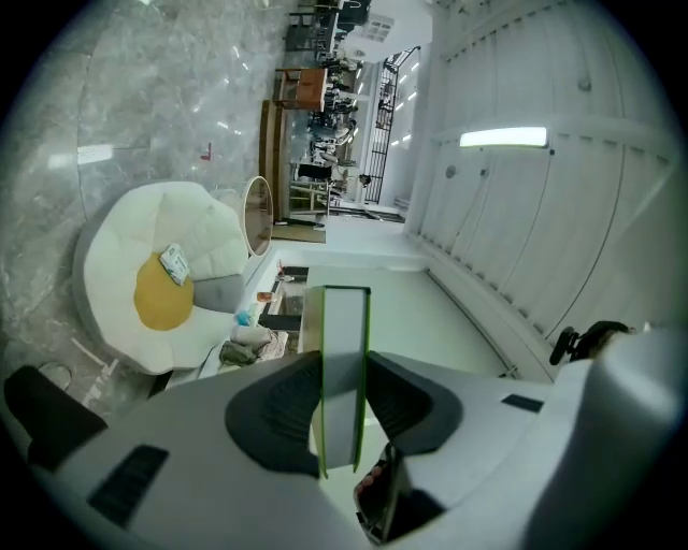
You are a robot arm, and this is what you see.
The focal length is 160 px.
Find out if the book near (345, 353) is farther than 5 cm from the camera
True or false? true
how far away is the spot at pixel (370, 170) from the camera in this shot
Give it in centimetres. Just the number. 540
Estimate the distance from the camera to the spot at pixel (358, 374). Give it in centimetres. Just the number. 10
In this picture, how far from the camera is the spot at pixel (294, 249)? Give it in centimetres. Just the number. 203
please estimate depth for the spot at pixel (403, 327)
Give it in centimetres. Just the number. 136
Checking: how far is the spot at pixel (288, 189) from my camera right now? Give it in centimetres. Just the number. 265
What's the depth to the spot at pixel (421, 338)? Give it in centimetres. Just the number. 125
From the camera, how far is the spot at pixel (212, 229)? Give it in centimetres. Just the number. 68
